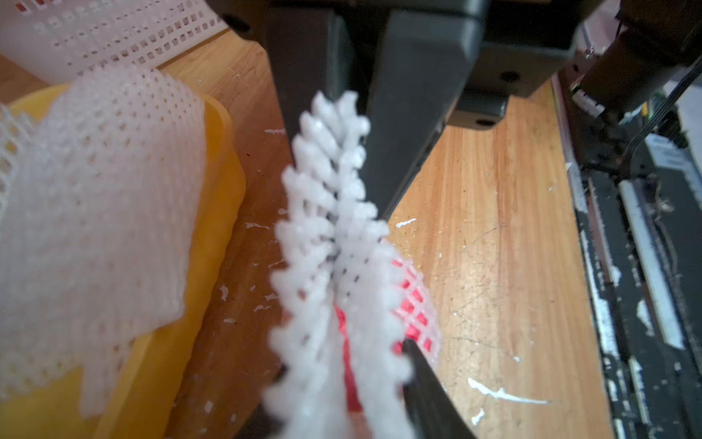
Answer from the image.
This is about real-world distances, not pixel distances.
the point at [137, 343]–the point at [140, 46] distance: 15.5 inches.
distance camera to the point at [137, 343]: 4.1 inches.
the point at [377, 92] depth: 2.8 inches.
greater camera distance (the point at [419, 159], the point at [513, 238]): The point at [513, 238].
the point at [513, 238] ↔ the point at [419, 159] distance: 9.5 inches.
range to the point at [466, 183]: 11.7 inches.
